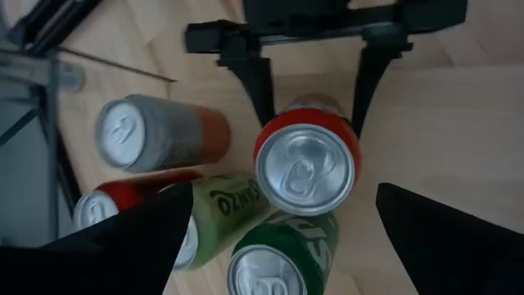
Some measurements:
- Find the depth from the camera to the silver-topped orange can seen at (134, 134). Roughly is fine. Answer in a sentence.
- The photo places the silver-topped orange can seen at (134, 134) at a depth of 0.19 metres.
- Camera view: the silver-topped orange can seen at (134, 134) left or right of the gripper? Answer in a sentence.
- Measured against the claw, the silver-topped orange can seen at (134, 134) lies left.
